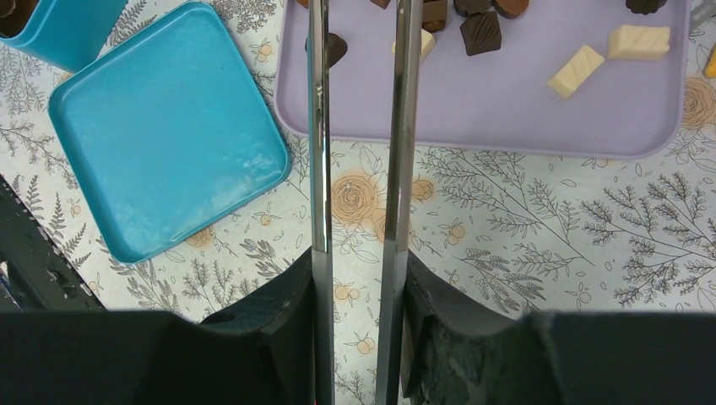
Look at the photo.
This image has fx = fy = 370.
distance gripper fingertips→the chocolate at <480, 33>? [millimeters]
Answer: ~217mm
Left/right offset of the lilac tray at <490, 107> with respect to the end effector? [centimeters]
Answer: right 10.3cm
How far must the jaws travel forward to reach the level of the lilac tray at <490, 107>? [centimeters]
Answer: ~16.2cm
